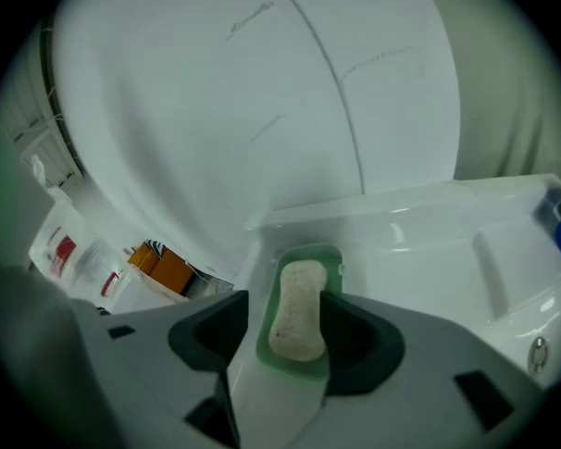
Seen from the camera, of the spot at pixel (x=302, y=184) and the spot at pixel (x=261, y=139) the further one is the spot at pixel (x=302, y=184).
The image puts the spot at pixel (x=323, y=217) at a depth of 5.7 in.
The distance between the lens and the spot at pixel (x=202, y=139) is 5.8 in.
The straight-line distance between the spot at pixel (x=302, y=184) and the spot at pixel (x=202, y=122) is 5.5 in.
